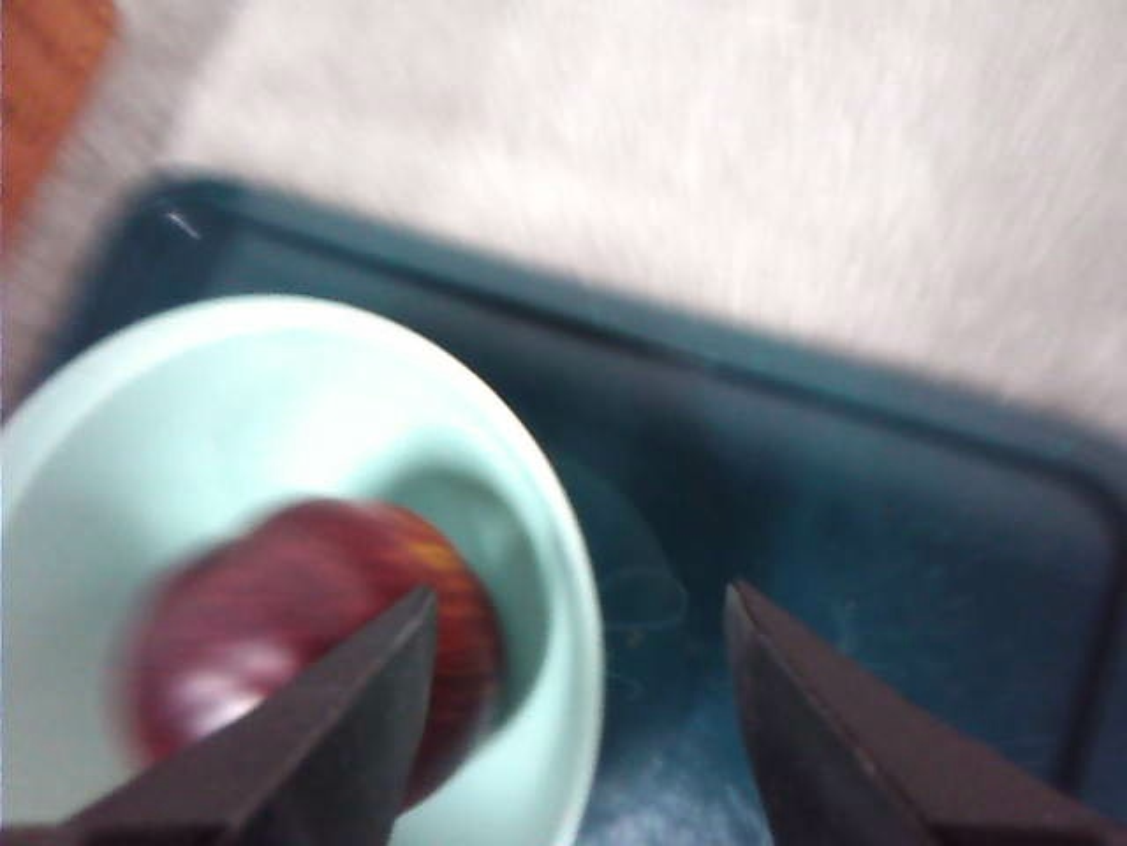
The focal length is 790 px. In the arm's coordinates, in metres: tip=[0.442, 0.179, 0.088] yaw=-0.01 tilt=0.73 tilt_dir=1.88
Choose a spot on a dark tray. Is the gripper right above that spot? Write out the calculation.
Dark tray: pixel (937, 527)
Going straight down, the gripper lands at: (585, 612)
Gap right in the picture ≈ 0.061 m
Gap up in the picture ≈ 0.021 m
Picture right, in the arm's axes = (cos(yaw), sin(yaw)) = (cos(-0.01), sin(-0.01)) = (1.000, -0.010)
Picture up, in the arm's axes = (-sin(yaw), cos(yaw)) = (0.010, 1.000)
Move = gap right × picture right + gap up × picture up = 0.061 × (1.000, -0.010) + 0.021 × (0.010, 1.000) = (0.061, 0.020) m
New position = tip + move = (0.442, 0.179) + (0.061, 0.020) = (0.503, 0.199) m
Length of the move = √(0.061² + 0.020²) = 0.064 m
Lined up (within 0.02 m)? 0.064 ≥ 0.02, so no
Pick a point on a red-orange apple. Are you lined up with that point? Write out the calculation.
Red-orange apple: pixel (265, 603)
Going straight down, the gripper lands at: (585, 612)
Gap right in the picture ≈ -0.054 m
Gap up in the picture ≈ 0.002 m
Picture right, in the arm's axes = (cos(yaw), sin(yaw)) = (cos(-0.01), sin(-0.01)) = (1.000, -0.010)
Picture up, in the arm's axes = (-sin(yaw), cos(yaw)) = (0.010, 1.000)
Move = gap right × picture right + gap up × picture up = -0.054 × (1.000, -0.010) + 0.002 × (0.010, 1.000) = (-0.054, 0.003) m
New position = tip + move = (0.442, 0.179) + (-0.054, 0.003) = (0.388, 0.182) m
Length of the move = √((-0.054)² + 0.003²) = 0.054 m
Lined up (within 0.02 m)? 0.054 ≥ 0.02, so no
